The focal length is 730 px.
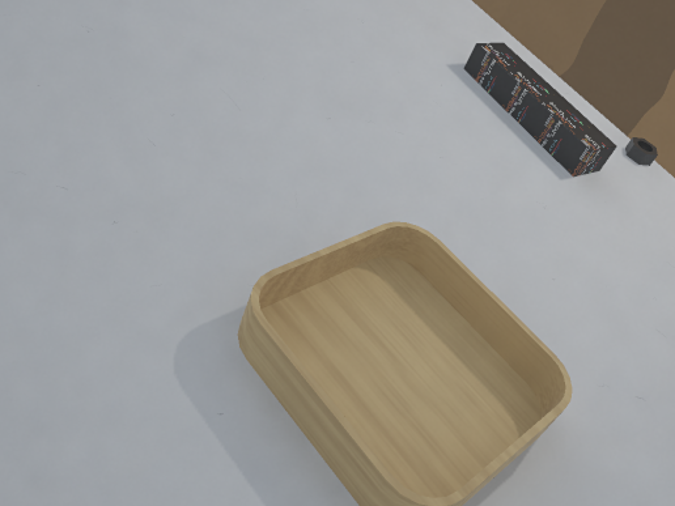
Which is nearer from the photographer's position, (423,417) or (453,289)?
(423,417)

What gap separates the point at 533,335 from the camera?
1.759ft

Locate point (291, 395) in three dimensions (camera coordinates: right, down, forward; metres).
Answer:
(-0.029, 0.089, 0.466)

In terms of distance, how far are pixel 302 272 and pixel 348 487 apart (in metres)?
0.151

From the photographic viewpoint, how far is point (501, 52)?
0.860 m

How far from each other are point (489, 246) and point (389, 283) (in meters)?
0.128

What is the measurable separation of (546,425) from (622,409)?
121 mm

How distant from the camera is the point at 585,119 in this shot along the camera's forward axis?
0.808 m

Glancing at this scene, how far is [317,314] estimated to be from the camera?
53.5cm

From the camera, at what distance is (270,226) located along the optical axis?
586 millimetres

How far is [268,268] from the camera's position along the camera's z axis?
0.555 m

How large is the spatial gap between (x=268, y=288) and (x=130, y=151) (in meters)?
0.186

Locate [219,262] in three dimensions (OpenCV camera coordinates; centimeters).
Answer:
(-8.7, 0.6, 54.4)

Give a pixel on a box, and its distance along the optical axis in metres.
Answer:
(539, 109), 0.803 metres

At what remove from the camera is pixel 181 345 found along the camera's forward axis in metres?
0.485

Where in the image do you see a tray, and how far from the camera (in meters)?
[402, 371], 0.522 meters

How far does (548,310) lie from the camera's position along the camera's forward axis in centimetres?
62.1
